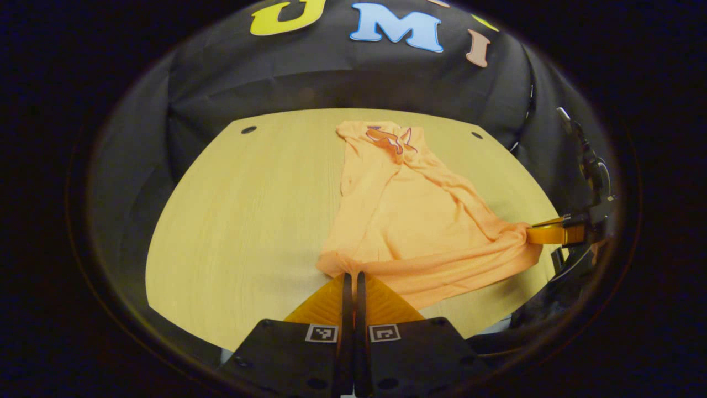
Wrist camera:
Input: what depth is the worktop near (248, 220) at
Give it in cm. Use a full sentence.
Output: The camera is separated from the worktop near (248, 220) by 25.9 centimetres.
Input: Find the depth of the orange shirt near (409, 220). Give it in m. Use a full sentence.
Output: Seen from the camera, the orange shirt near (409, 220) lies at a depth of 0.270 metres.
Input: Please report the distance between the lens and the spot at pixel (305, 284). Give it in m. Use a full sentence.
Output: The camera sees the spot at pixel (305, 284) at a depth of 0.199 metres.
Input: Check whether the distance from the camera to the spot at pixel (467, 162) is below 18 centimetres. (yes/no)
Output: No.
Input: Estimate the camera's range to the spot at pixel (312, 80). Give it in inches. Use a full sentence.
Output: Seen from the camera, the spot at pixel (312, 80) lies at a depth of 19.9 inches.
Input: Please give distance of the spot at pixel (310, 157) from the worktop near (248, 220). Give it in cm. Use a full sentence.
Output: The segment joining the spot at pixel (310, 157) and the worktop near (248, 220) has a length of 20.7 centimetres.
